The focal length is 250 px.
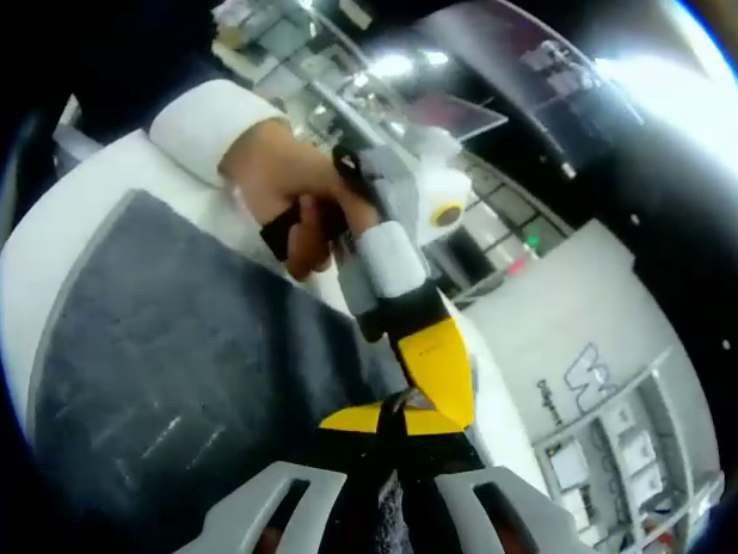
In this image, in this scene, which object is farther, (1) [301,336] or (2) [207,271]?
(1) [301,336]

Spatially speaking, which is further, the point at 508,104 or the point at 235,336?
the point at 508,104

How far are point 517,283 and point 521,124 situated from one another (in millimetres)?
2435

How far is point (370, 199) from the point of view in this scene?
0.14 metres

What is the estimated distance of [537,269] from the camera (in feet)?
7.64

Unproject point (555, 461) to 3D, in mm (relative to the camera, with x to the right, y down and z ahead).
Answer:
(1486, 1483, 1196)

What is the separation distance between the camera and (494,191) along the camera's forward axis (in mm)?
3930

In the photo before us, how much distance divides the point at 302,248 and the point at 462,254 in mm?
3530

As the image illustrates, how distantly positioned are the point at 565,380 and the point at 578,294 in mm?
904

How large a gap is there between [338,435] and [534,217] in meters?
4.20

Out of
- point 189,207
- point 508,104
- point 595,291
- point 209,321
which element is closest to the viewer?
point 209,321

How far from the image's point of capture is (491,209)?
383.8 cm

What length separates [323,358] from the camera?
6.41 inches

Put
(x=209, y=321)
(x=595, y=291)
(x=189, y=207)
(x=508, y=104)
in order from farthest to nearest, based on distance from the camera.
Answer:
1. (x=595, y=291)
2. (x=508, y=104)
3. (x=189, y=207)
4. (x=209, y=321)

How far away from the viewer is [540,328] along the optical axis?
213.0 centimetres

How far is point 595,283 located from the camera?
186.4 centimetres

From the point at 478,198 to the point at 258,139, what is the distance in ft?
15.13

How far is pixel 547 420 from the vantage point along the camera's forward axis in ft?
5.50

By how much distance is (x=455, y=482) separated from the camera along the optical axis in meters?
0.05

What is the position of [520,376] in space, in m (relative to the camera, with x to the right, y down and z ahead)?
(1.508, 0.995, 2.073)

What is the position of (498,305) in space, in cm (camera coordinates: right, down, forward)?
(140.6, 29.7, 249.1)

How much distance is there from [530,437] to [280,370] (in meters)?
2.68

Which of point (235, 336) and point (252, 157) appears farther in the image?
point (252, 157)
